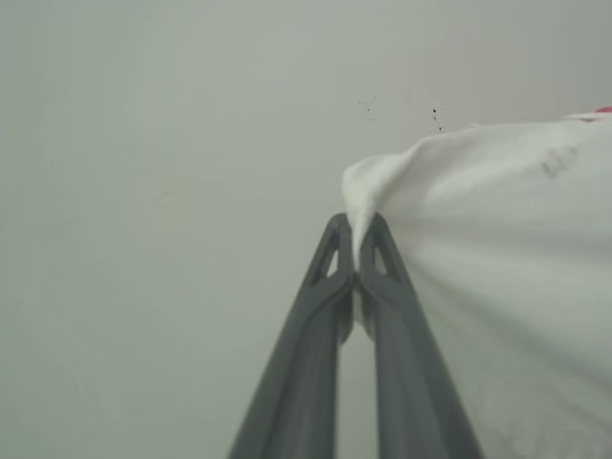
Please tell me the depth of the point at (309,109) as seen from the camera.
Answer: Measured from the camera, the point at (309,109) is 508 mm away.
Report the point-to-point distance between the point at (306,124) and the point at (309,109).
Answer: The estimated distance from the point at (309,109) to the point at (306,124) is 21 mm.
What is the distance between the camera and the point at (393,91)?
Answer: From the viewpoint of this photo, the point at (393,91) is 499 mm away.
